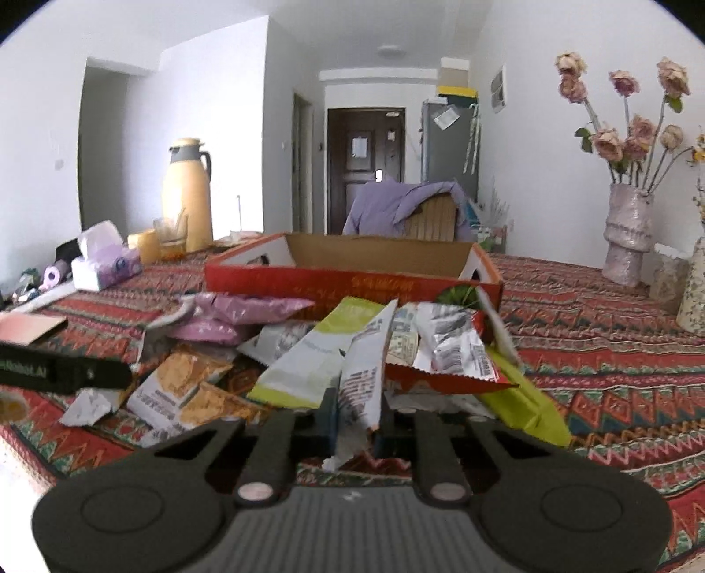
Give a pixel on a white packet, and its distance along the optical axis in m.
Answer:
(364,375), 0.116 m

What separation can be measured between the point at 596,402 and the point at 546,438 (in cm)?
9.9

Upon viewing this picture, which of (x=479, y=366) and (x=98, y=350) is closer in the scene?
(x=479, y=366)

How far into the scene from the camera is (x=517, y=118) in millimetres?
1589

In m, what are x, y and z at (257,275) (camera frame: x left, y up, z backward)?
(0.102, 0.046, -0.339)

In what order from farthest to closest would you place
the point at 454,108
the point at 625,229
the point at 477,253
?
the point at 454,108 → the point at 625,229 → the point at 477,253

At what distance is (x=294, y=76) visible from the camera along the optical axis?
2953 mm

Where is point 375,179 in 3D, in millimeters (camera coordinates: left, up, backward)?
(-323, 2088, -4627)

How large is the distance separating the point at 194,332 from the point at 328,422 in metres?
0.216

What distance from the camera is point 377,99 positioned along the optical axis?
4082 mm

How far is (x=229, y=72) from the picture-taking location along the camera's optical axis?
7.557ft

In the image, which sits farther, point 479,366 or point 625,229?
point 625,229

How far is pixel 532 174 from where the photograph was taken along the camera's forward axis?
147.3cm

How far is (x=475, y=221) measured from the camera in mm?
2242

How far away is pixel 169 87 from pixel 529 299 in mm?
3767

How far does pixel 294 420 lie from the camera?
8.8 cm

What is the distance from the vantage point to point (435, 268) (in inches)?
20.34

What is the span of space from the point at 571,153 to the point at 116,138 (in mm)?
4259
